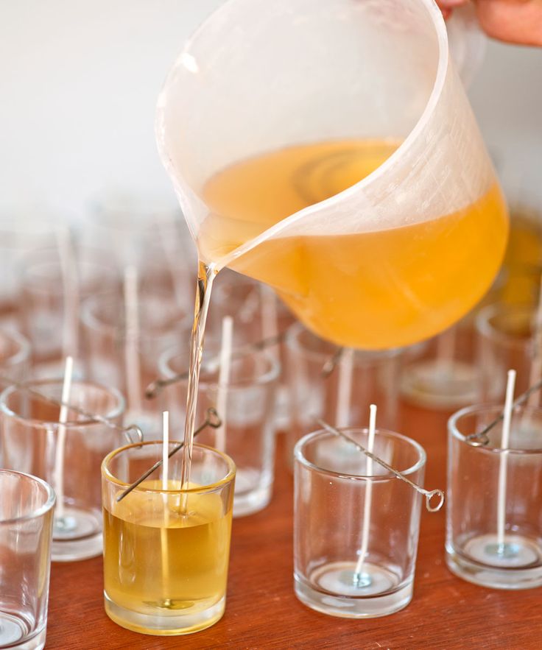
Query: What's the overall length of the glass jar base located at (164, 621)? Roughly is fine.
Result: 47 millimeters.
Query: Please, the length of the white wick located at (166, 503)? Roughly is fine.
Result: 77 millimeters.
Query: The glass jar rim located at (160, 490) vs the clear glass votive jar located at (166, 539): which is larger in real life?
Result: The clear glass votive jar.
